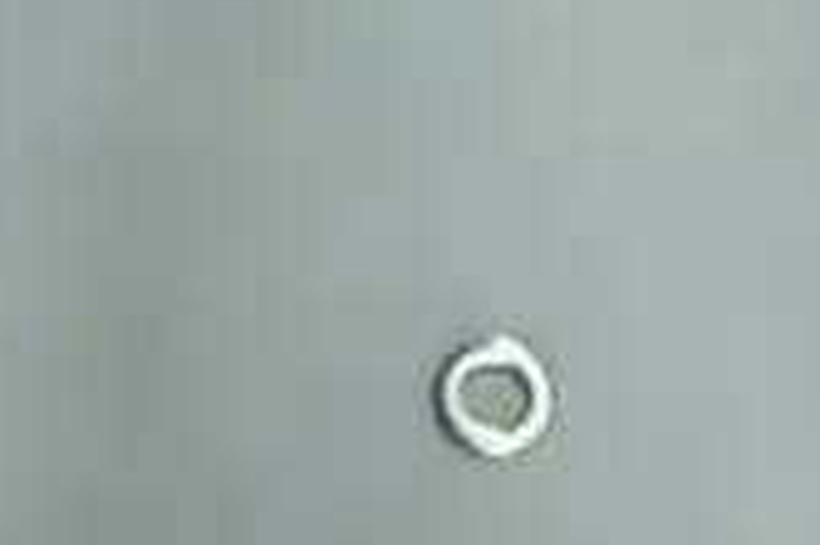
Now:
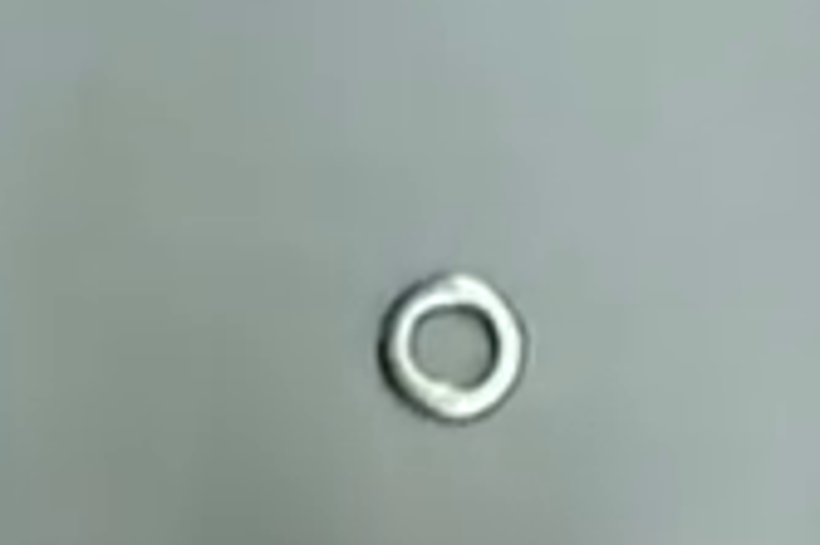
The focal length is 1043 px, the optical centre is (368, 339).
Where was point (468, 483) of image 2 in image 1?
[504, 514]
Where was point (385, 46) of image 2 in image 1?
[445, 146]
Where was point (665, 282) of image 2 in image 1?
[672, 354]
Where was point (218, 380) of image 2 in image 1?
[296, 418]
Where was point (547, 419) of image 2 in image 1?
[573, 461]
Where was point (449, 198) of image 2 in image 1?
[494, 277]
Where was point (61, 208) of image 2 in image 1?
[165, 267]
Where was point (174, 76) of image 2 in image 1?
[266, 161]
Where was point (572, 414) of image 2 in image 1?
[595, 457]
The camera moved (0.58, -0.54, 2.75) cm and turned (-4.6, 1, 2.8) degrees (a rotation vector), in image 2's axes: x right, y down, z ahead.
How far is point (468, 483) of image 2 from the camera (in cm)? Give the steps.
Same point in image 1: (504, 514)
Lens distortion: small
Without the rotation = (504, 514) rotated by (4.6, -1, -2.8) degrees = (491, 422)
Parallax in y = 422 - 483 = -61 px
Pixels from centre = 422 - 339 = 83 px
Depth = (focal length * move down - pixels from centre * move ahead) / parallax = (1043 * (-0.54) - 83 * 2.75) / (-61) = (-563.22 - 228.25) / (-61) = -791.47 / (-61) = 13.0 cm
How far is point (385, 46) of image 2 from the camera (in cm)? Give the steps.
Same point in image 1: (445, 146)
Lens distortion: small
Without the rotation = (445, 146) rotated by (4.6, -1, -2.8) degrees = (416, 55)
Parallax in x = 416 - 385 = 31 px
Pixels from centre = 416 - 368 = 48 px
Depth = (focal length * move right - pixels from centre * move ahead) / parallax = (1043 * 0.58 - 48 * 2.75) / 31 = (604.94 - 132) / 31 = 472.94 / 31 = 15.3 cm
